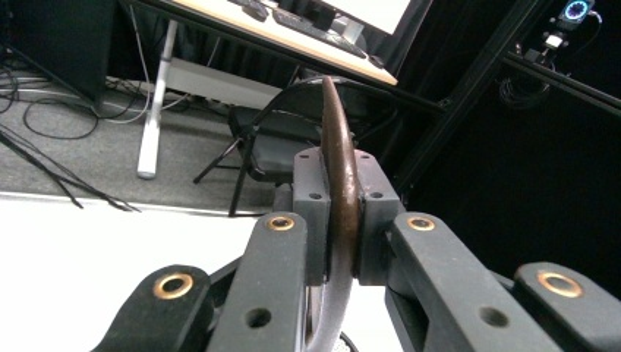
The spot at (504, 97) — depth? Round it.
118 cm
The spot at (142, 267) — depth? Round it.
34 cm
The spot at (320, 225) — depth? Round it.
9 cm
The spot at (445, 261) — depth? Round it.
6 cm
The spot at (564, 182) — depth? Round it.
102 cm
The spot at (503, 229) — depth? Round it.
117 cm
